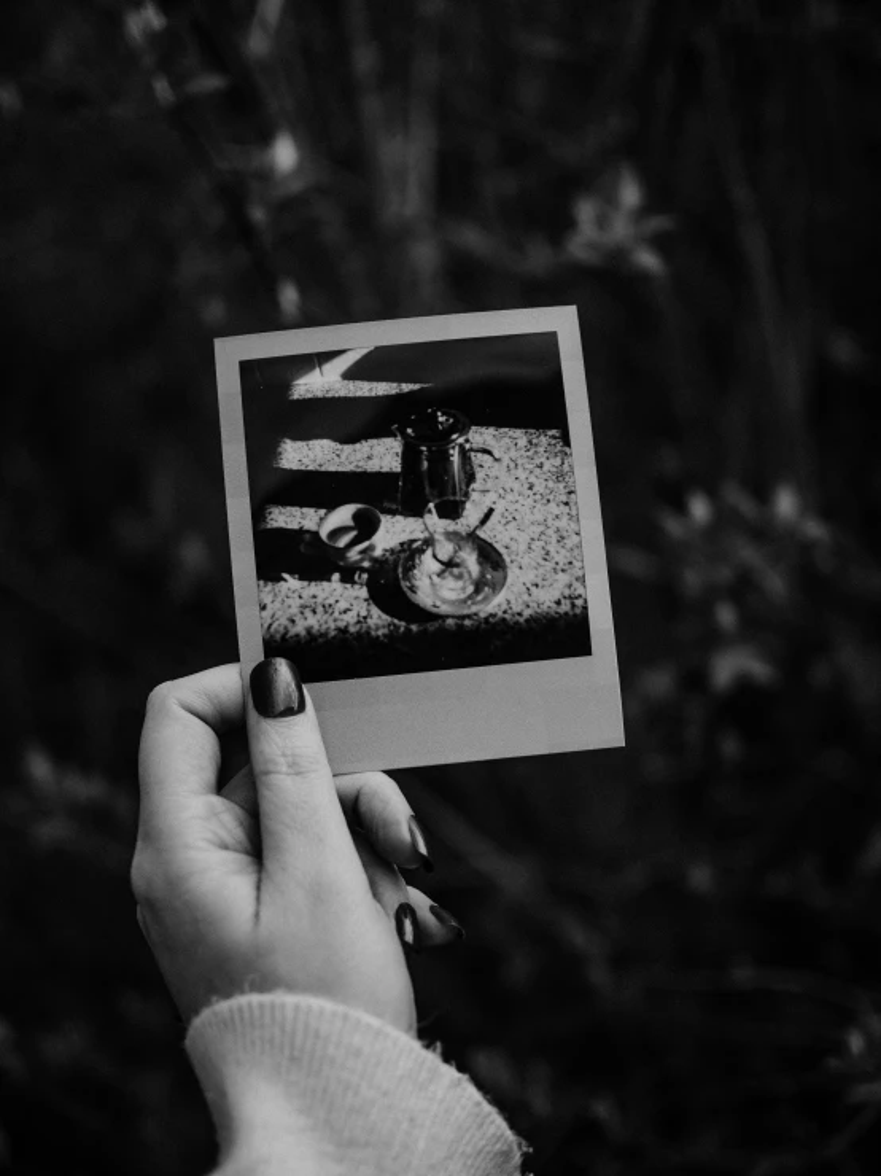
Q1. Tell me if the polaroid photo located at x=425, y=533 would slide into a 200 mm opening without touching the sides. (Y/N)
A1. Y

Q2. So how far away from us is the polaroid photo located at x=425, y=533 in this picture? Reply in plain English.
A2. In this image, the depth of the polaroid photo located at x=425, y=533 is roughly 0.329 m.

